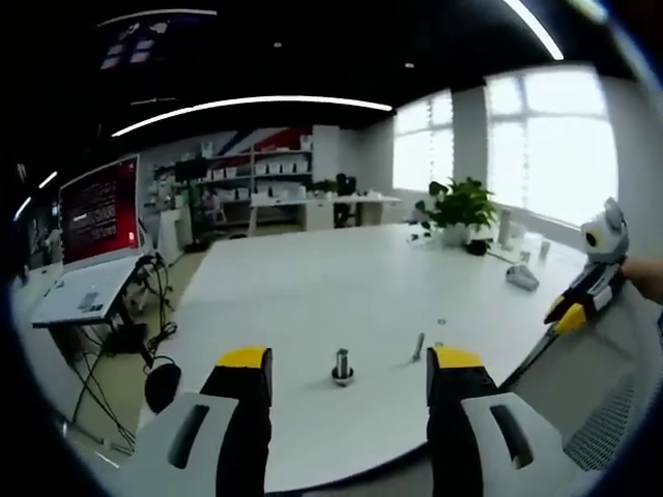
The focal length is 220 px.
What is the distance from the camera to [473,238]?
1058 mm

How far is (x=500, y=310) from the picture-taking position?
1.589 ft

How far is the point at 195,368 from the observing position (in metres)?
0.304

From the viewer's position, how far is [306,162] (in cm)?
546.7

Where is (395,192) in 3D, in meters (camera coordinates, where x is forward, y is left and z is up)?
(4.587, -1.099, 1.323)

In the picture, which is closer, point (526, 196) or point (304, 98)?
point (526, 196)

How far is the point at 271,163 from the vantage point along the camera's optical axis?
5.131 metres

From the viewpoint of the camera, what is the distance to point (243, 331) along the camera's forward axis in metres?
0.431

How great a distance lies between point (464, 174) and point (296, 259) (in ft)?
9.667

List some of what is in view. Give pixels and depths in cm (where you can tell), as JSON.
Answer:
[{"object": "grey mesh chair", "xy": [611, 404]}, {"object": "worktop", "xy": [311, 290], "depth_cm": 62.3}]

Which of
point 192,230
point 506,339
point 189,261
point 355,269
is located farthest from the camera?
point 192,230

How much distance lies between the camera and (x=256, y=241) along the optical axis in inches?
43.76

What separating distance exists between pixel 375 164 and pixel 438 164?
227.3cm

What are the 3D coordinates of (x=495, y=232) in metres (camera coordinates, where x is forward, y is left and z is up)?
(1.187, -0.987, 0.132)

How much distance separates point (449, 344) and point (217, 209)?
465.4cm

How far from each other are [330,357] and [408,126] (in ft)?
15.155

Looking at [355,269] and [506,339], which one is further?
[355,269]

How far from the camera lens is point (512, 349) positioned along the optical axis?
1.104ft
